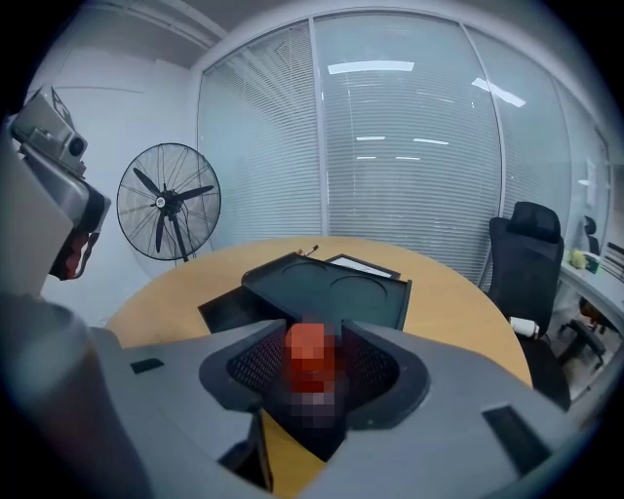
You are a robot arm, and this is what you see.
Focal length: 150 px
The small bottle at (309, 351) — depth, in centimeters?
9.2 centimeters.
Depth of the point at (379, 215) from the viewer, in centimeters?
76.4 centimeters.
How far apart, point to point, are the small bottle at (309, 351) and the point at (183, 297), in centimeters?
38.2 centimeters.
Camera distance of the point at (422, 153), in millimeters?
578 millimeters.
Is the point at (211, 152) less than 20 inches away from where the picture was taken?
No.
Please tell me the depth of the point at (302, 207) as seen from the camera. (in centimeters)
87.3 centimeters.
